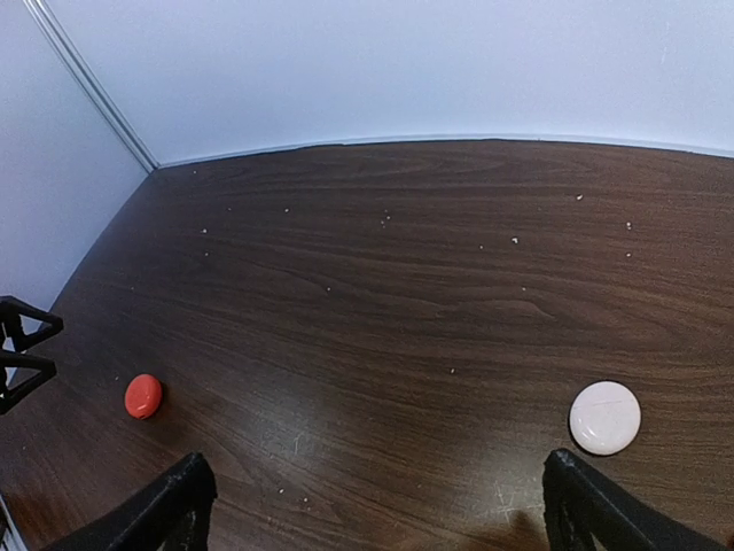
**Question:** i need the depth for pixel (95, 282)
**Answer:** About 55.5 cm

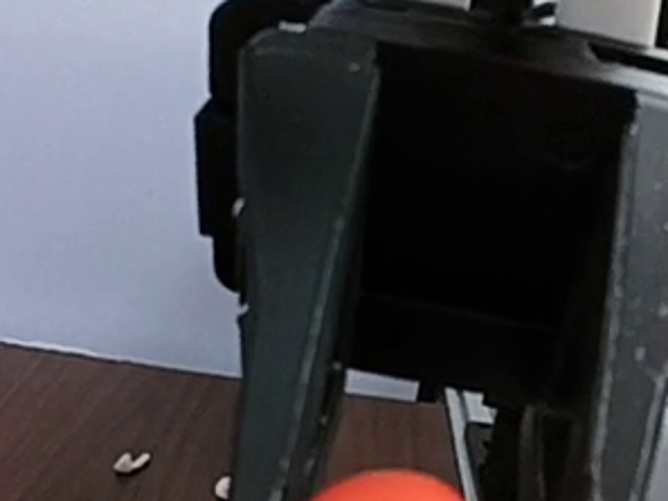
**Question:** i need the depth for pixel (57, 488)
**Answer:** About 50.3 cm

